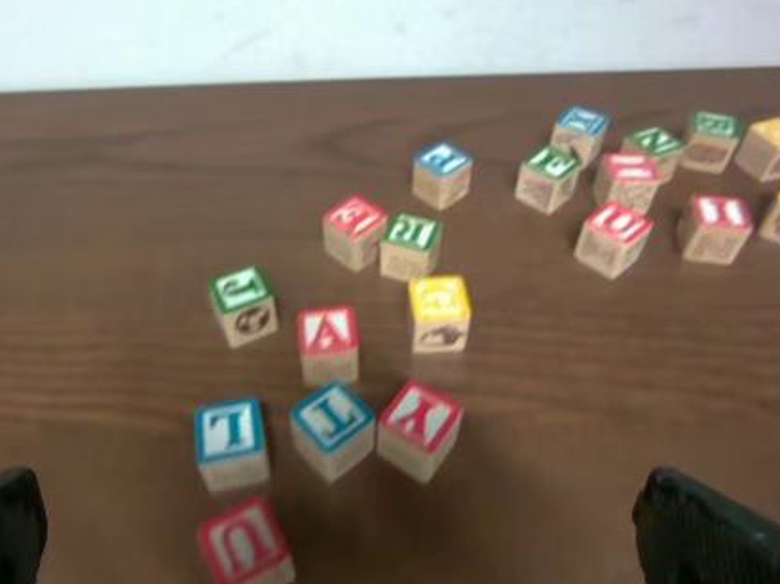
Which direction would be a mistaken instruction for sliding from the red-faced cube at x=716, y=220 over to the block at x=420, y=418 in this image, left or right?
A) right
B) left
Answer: A)
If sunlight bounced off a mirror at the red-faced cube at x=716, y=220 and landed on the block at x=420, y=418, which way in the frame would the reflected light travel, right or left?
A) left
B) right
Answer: A)
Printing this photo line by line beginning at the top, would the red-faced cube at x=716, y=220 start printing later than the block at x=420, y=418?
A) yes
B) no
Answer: B)
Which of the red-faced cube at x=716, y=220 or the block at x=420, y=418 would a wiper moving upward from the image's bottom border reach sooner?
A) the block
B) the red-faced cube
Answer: A)
